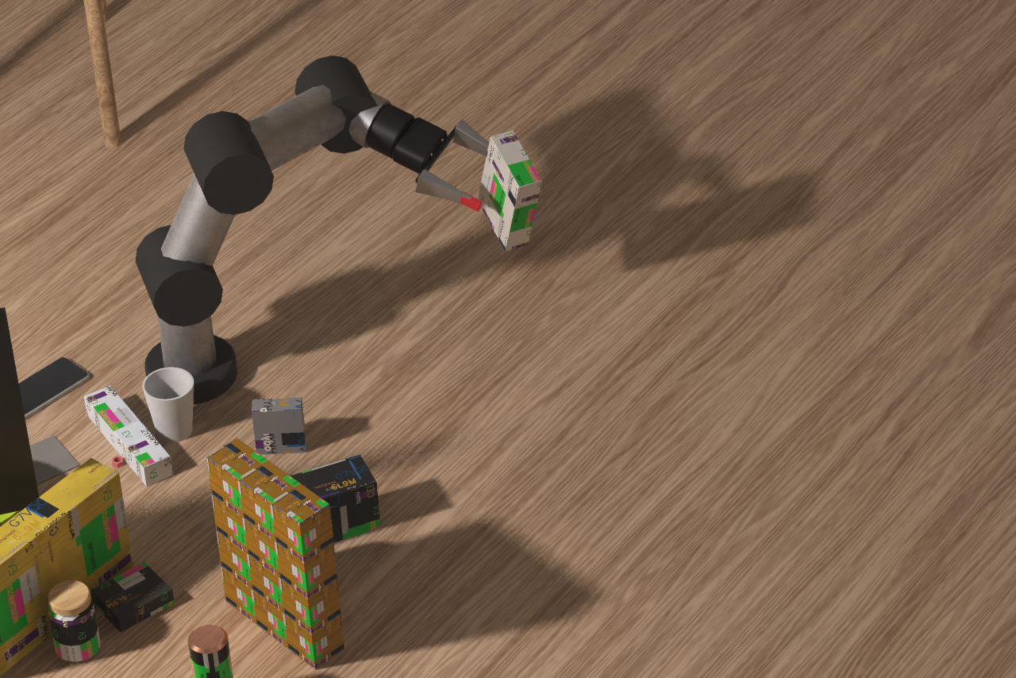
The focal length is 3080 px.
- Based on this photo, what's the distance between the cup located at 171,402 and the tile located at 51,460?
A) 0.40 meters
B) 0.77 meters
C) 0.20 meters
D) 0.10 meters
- C)
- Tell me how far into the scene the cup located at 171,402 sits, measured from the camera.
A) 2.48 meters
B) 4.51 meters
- B)
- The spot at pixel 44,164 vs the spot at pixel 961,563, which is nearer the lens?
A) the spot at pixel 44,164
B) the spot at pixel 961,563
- B)
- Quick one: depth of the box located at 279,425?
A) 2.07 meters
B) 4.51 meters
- B)
